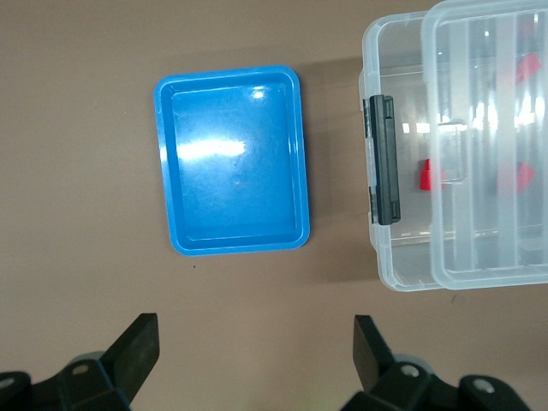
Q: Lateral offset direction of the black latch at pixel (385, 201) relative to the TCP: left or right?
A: right
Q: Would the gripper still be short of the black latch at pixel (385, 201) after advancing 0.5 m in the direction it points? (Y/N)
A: N
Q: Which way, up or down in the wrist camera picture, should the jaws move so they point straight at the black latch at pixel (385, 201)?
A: up
